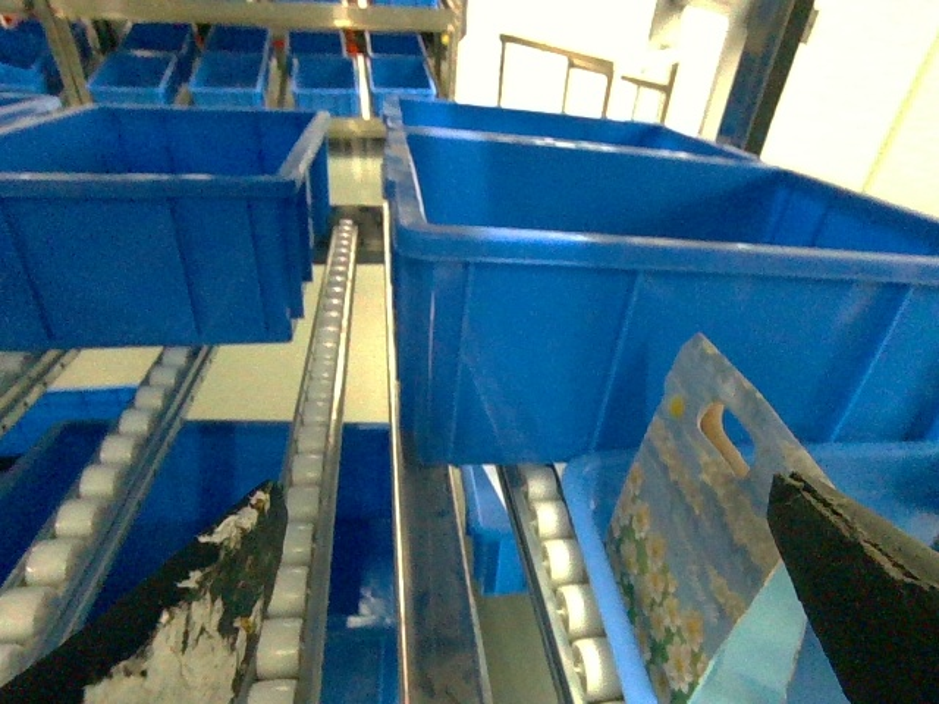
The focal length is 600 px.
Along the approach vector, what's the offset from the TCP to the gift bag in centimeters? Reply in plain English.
9.4 centimeters in the pointing direction.

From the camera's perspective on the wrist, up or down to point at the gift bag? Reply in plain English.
Direction: down.

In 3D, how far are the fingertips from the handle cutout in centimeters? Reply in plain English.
Close to 19.8 centimeters.

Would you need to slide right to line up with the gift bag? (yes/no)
Yes.

